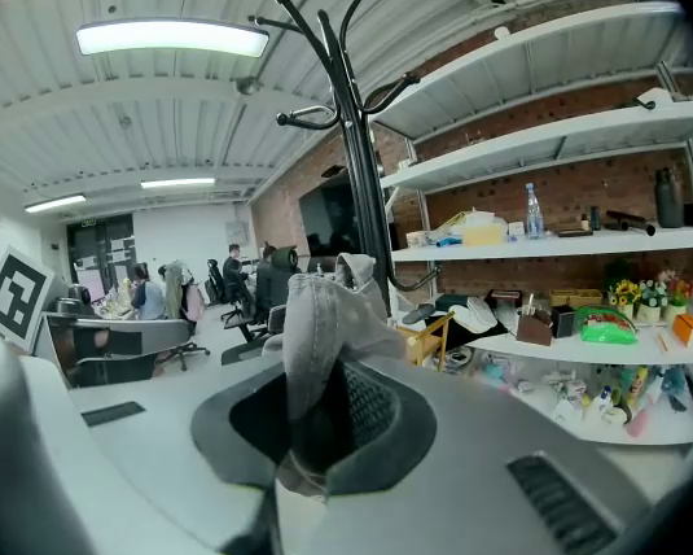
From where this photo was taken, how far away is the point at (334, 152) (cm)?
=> About 205 centimeters from the camera.
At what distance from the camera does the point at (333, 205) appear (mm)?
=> Its depth is about 1661 millimeters.
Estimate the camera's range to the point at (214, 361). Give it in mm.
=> 1859 millimeters or so.
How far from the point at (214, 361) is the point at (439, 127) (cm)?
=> Best guess: 308 centimeters.
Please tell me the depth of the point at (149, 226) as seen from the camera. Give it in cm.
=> It's about 303 centimeters away.
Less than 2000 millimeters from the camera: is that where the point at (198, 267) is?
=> No
